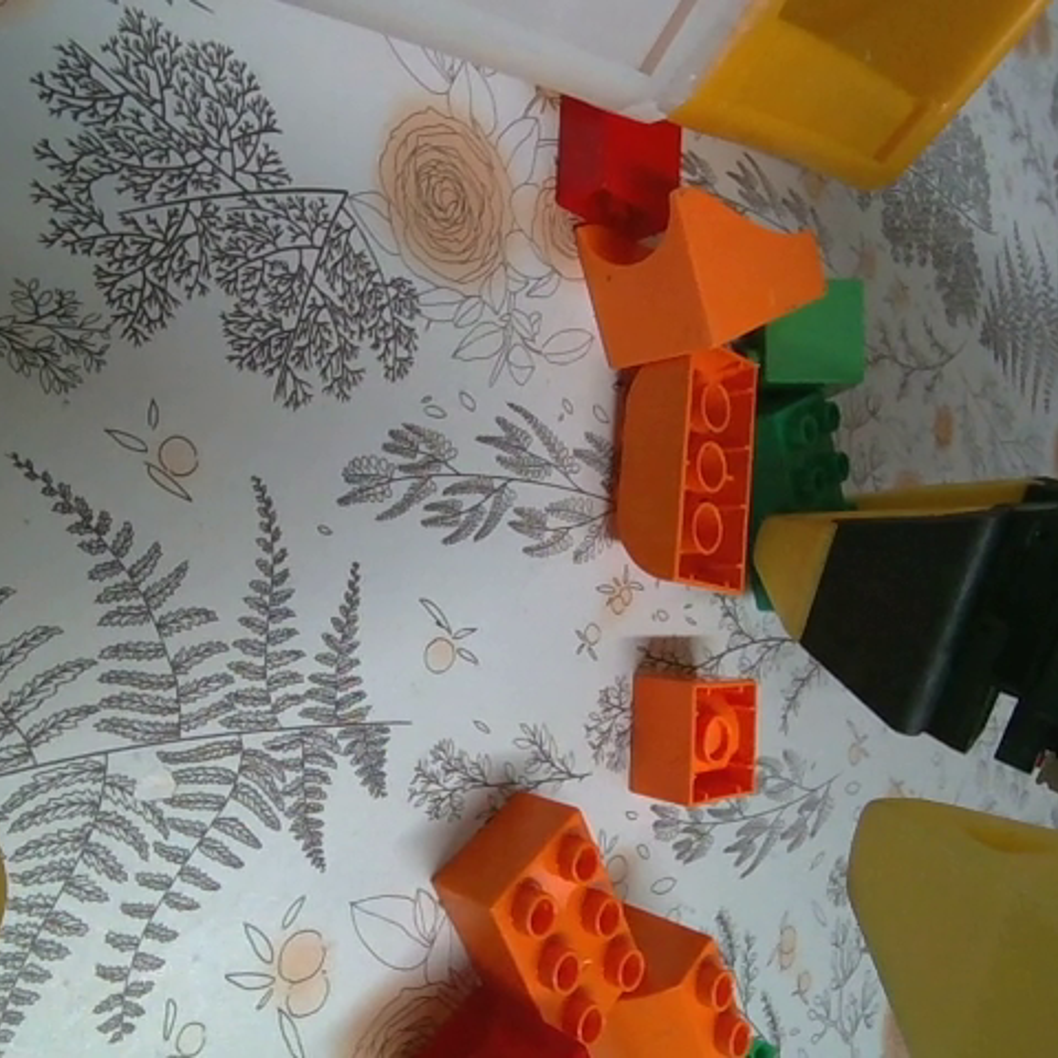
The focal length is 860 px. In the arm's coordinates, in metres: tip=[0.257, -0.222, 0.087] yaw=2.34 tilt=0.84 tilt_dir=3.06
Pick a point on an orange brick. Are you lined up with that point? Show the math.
Orange brick: pixel (525, 891)
Going straight down, the gripper lands at: (153, 750)
Error right in the image ≈ 0.073 m
Error up in the image ≈ -0.037 m
Image right, in the arm's axes = (cos(yaw), sin(yaw)) = (cos(2.34), sin(2.34)) = (-0.696, 0.718)
Image up, in the arm's axes = (-sin(yaw), cos(yaw)) = (-0.718, -0.696)
Move = error right · image right + error up · image up = 0.073 · (-0.696, 0.718) + (-0.037) · (-0.718, -0.696) = (-0.024, 0.078) m
Target = tip + move = (0.257, -0.222) + (-0.024, 0.078) = (0.233, -0.144) m
Length of the move = √((-0.024)² + 0.078²) = 0.082 m
Lined up (within 0.02 m)? 0.082 ≥ 0.02, so no
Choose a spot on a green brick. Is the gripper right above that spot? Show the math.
Green brick: pixel (814, 347)
Going straight down, the gripper lands at: (153, 750)
Error right in the image ≈ 0.188 m
Error up in the image ≈ 0.095 m
Image right, in the arm's axes = (cos(yaw), sin(yaw)) = (cos(2.34), sin(2.34)) = (-0.696, 0.718)
Image up, in the arm's axes = (-sin(yaw), cos(yaw)) = (-0.718, -0.696)
Move = error right · image right + error up · image up = 0.188 · (-0.696, 0.718) + 0.095 · (-0.718, -0.696) = (-0.199, 0.069) m
Target = tip + move = (0.257, -0.222) + (-0.199, 0.069) = (0.058, -0.153) m
Length of the move = √((-0.199)² + 0.069²) = 0.211 m
Lined up (within 0.02 m)? 0.211 ≥ 0.02, so no
